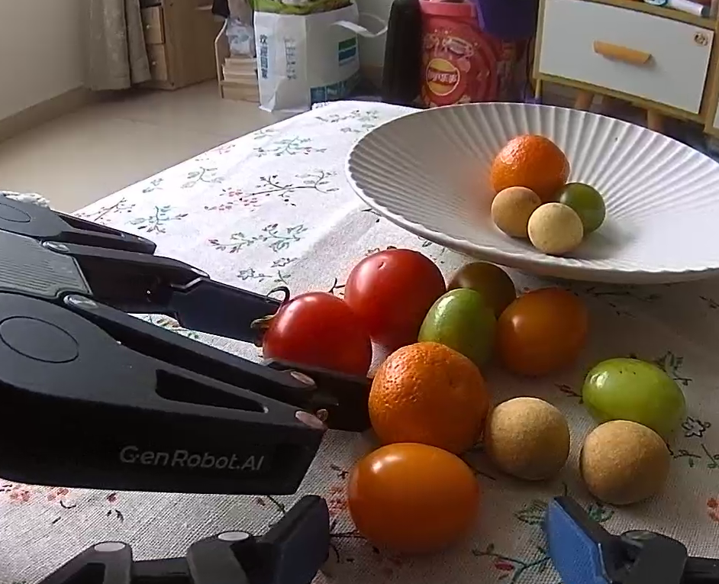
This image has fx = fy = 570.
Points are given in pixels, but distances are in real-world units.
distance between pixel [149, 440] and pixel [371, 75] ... 66.7in.
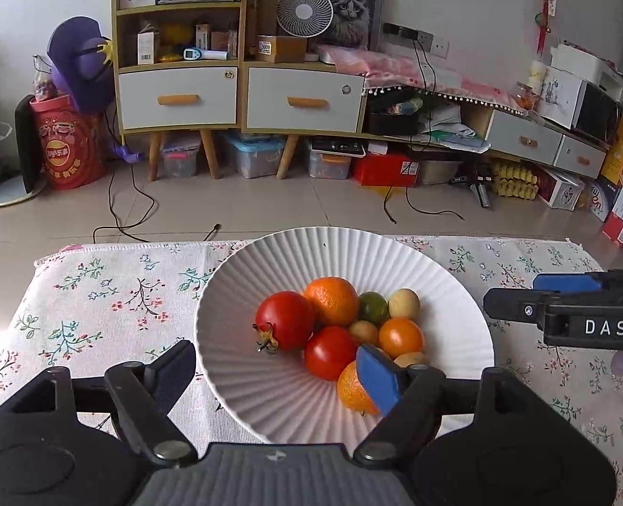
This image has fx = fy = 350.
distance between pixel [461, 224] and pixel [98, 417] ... 44.8in.
